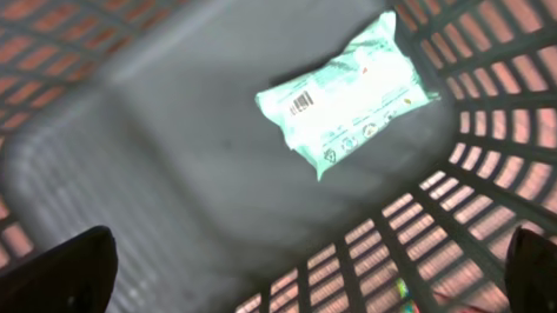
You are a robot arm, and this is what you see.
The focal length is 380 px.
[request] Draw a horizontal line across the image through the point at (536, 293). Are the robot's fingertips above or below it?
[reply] Above
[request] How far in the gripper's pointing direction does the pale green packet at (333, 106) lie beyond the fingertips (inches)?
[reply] 8.8 in
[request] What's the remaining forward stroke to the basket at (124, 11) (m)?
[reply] 0.223 m
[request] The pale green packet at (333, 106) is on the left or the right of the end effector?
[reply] Right
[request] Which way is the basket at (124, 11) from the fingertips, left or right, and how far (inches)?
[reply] Left by 5.5 in
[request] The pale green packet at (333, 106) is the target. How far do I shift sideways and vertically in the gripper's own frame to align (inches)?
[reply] Right by 0.9 in, down by 2.5 in
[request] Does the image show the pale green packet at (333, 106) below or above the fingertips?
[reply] Above
